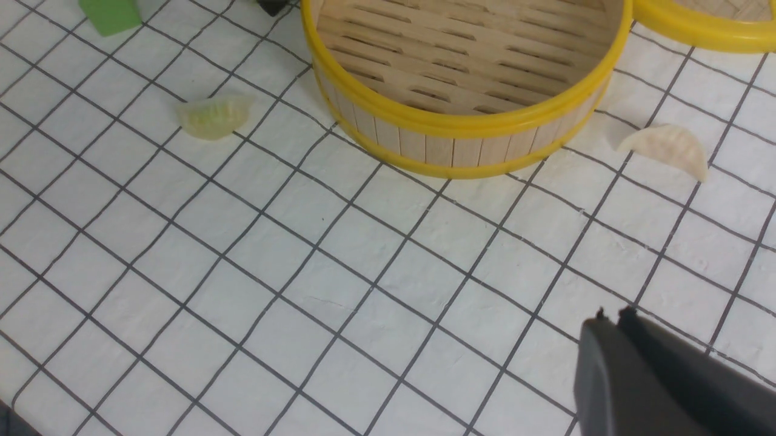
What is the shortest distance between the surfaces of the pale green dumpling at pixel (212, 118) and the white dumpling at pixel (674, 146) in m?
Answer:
0.270m
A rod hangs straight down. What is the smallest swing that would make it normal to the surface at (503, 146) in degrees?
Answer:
88 deg
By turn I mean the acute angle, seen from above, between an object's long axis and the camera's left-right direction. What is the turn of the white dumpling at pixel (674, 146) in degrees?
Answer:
28 deg
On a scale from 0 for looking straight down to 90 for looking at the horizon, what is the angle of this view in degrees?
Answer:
25 deg
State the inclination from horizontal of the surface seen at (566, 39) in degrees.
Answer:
12 deg
